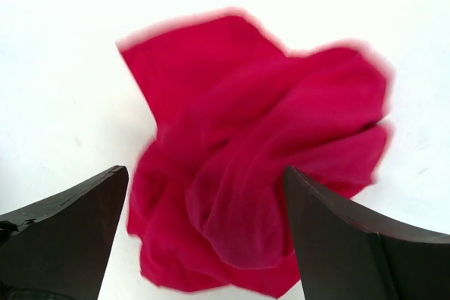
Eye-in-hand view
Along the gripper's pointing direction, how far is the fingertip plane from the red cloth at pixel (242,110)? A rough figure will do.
9 cm
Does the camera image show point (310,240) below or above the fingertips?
below
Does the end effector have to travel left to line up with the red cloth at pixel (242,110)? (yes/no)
no
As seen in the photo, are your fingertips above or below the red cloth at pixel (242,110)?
below
